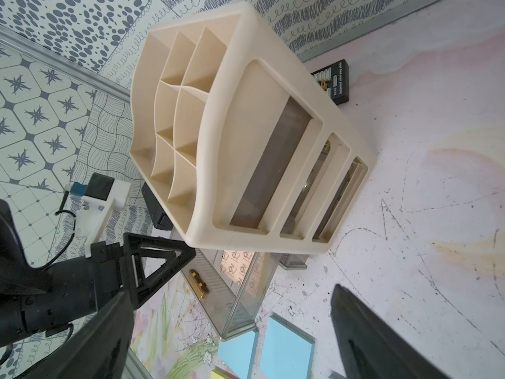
- range to the small black box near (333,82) from gripper tips: 39.0 cm
